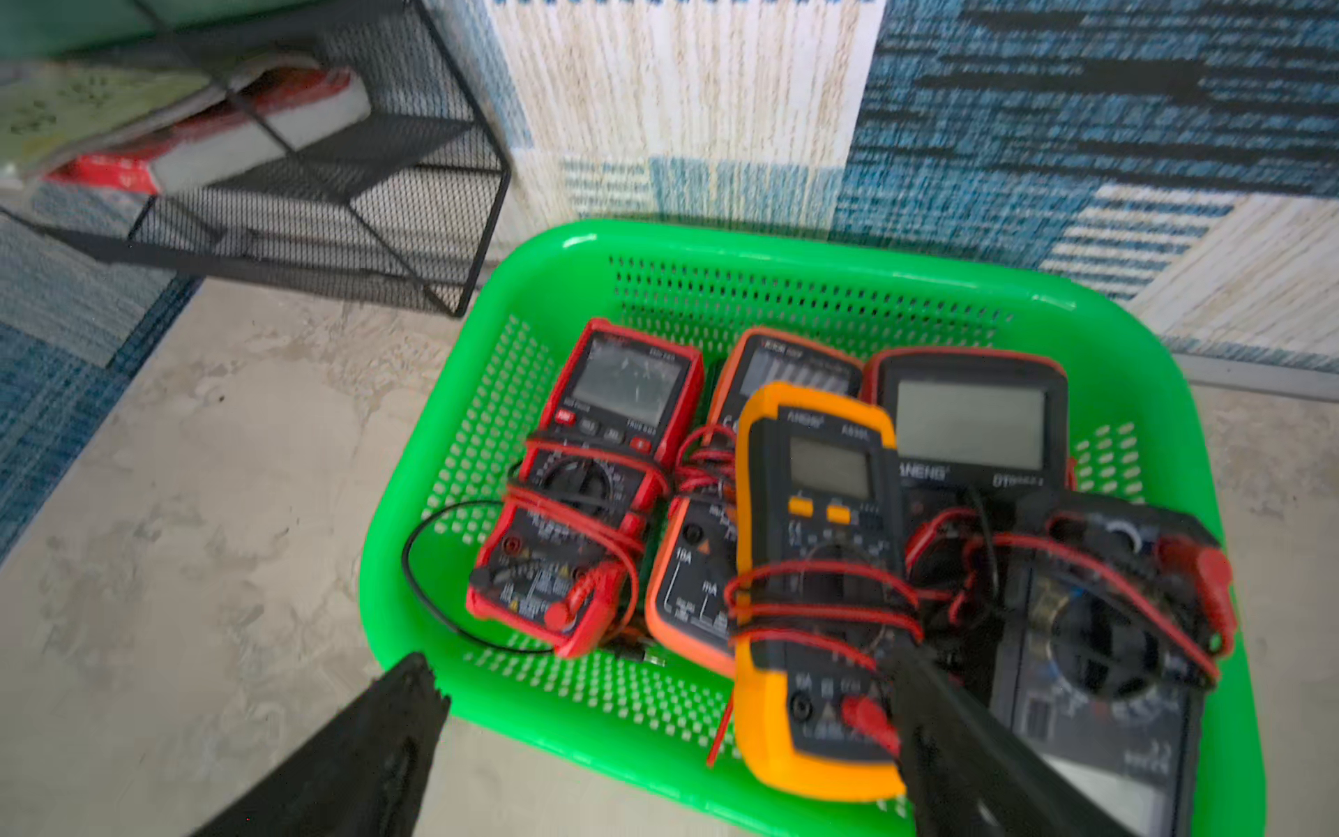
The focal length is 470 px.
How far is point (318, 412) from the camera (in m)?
0.400
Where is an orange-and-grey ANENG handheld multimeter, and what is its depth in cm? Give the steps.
Location: (820, 600)
Edges: (728, 585), (916, 599)
Span in pixels = sqrt((916 - 728)**2 + (599 - 585)**2) = 189 px
Physical span ~ 7.3 cm
Distance = focal length * physical span / span in pixels = 470 * 7.3 / 189 = 18.2 cm
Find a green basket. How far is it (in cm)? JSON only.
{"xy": [690, 286], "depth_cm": 31.9}
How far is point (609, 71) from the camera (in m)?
0.284
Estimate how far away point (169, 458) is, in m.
0.398
